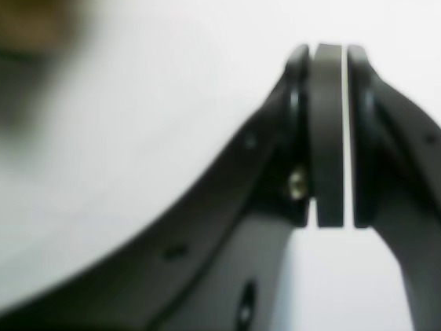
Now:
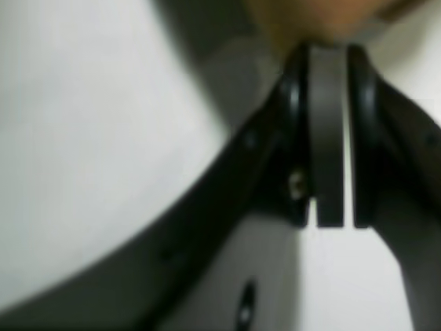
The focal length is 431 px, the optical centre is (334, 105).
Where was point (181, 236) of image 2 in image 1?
on the gripper
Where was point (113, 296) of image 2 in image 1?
on the gripper
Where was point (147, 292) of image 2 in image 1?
on the gripper
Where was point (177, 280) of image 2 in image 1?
on the gripper
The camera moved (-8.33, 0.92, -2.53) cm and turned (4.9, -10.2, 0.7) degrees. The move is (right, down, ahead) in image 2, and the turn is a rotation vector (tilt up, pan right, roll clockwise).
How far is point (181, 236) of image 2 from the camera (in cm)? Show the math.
In image 1: it moves with the camera, so can't triangulate
Estimated depth ≈ 6.2 cm
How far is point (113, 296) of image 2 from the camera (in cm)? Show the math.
In image 1: it moves with the camera, so can't triangulate
Estimated depth ≈ 5.0 cm
